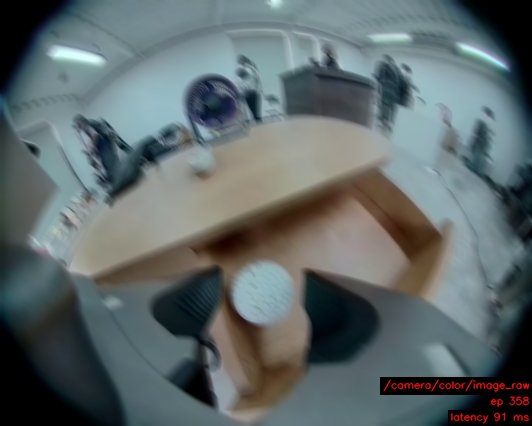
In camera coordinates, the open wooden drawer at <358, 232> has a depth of 18.8 cm.
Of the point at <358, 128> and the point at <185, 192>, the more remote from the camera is the point at <358, 128>.
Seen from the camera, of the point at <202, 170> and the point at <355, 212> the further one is the point at <355, 212>.
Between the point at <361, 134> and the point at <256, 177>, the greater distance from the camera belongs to the point at <361, 134>.
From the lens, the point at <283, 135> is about 24.3 cm away.
